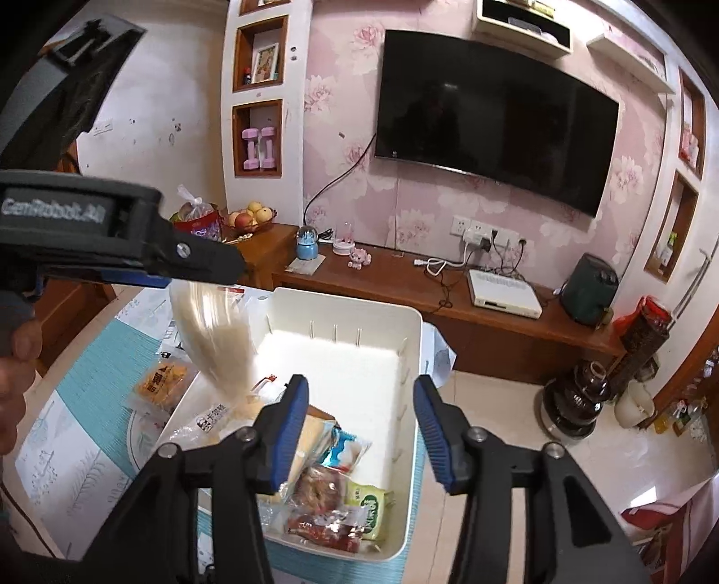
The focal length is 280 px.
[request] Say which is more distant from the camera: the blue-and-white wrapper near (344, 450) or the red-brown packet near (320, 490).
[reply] blue-and-white wrapper
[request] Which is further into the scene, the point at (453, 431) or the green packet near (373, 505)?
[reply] green packet near (373, 505)
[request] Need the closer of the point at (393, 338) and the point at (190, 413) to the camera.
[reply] point at (190, 413)
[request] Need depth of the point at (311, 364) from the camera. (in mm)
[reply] 403
